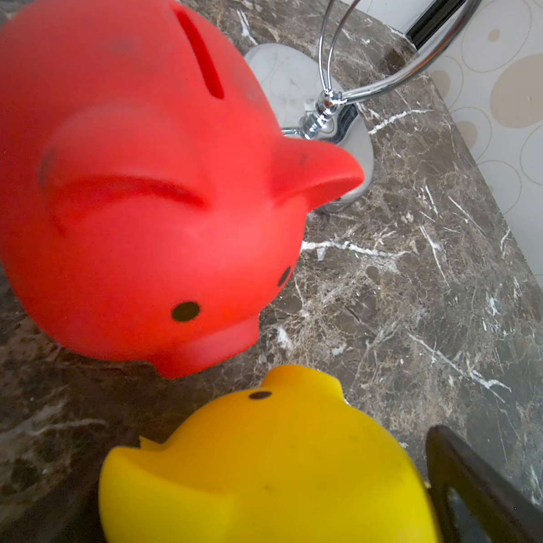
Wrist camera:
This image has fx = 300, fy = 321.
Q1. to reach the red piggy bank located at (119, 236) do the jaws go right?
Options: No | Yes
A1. No

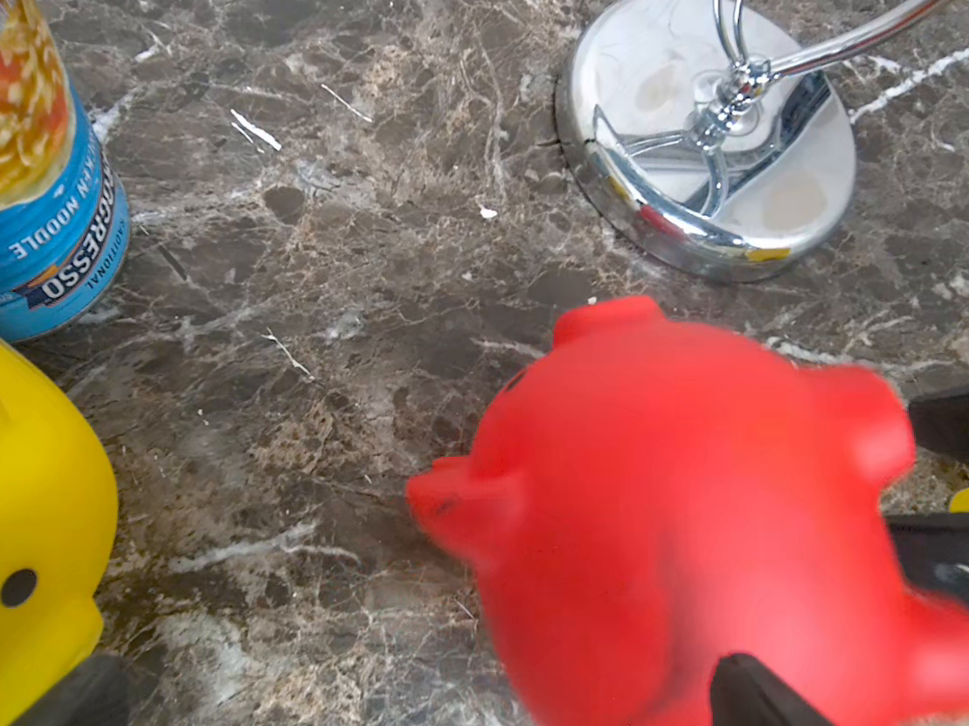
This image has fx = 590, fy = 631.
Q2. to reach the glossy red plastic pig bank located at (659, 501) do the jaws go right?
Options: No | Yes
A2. Yes

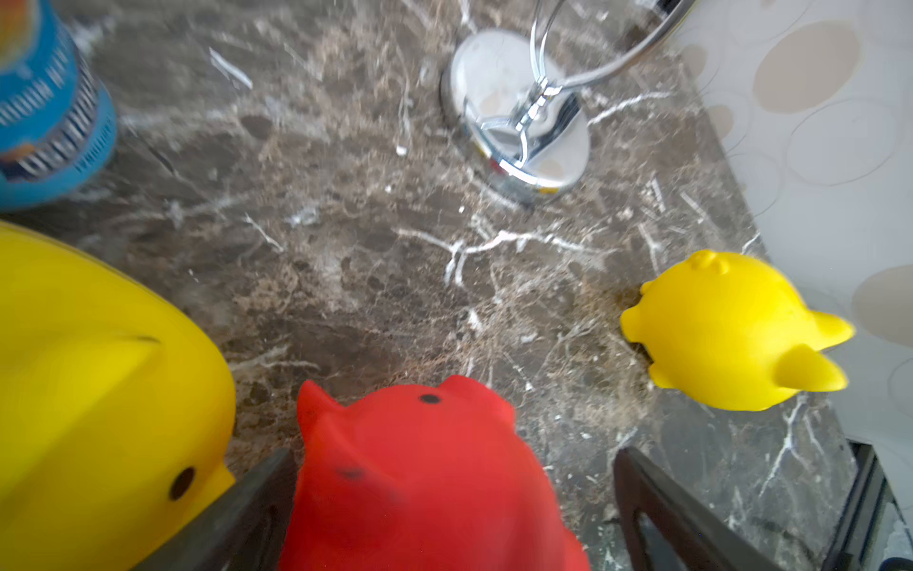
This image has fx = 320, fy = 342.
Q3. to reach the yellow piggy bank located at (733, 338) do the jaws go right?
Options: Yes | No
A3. Yes

